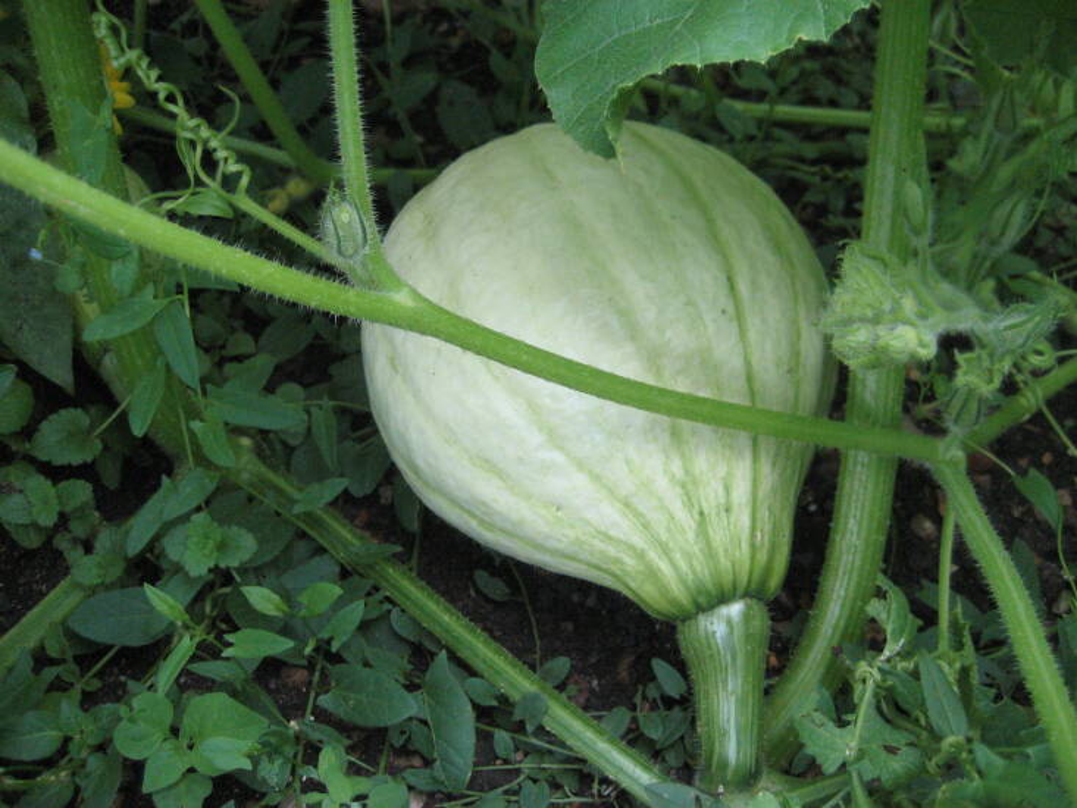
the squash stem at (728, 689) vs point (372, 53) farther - Point (372, 53)
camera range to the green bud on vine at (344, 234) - 79 centimeters
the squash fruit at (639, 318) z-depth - 90 centimeters
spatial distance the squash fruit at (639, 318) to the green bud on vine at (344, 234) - 17 centimeters
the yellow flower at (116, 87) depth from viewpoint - 102 centimeters
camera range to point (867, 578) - 95 centimeters
